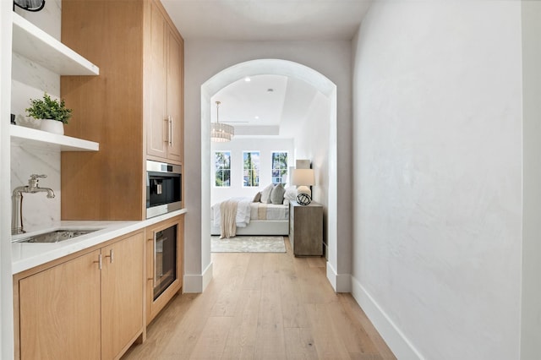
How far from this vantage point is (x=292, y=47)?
2785 mm

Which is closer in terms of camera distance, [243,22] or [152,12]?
[152,12]

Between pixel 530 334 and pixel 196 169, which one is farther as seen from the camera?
pixel 196 169

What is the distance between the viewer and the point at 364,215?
7.72 ft

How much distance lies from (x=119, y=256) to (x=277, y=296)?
160cm

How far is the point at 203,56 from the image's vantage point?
110 inches

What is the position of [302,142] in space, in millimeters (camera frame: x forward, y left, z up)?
(7016, -841, 998)

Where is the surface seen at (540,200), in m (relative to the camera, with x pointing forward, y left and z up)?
(0.68, -0.69, -0.05)

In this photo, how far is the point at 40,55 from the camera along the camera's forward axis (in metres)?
1.54

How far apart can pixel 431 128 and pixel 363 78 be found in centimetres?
123

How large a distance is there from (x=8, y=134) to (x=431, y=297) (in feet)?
6.34

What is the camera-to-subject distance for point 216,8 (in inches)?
88.9

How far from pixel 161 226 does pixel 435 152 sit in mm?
1993

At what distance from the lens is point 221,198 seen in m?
9.40

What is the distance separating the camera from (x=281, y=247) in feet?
15.0

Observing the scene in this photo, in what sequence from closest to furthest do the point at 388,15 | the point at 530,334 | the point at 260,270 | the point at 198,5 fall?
the point at 530,334 → the point at 388,15 → the point at 198,5 → the point at 260,270

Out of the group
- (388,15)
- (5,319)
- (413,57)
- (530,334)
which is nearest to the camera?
(530,334)

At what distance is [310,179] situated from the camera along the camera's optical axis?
4.70 metres

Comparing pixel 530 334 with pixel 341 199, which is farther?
pixel 341 199

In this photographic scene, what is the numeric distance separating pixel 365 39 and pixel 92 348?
290cm

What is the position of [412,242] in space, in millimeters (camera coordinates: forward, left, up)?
(1545, -827, -363)

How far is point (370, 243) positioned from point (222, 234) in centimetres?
354

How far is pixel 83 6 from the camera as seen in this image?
6.18 ft
